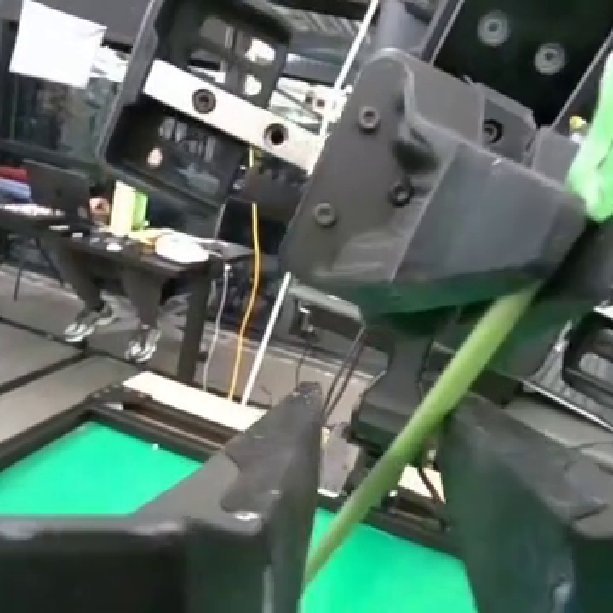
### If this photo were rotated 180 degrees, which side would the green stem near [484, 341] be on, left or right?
Left

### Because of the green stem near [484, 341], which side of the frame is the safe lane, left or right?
Left

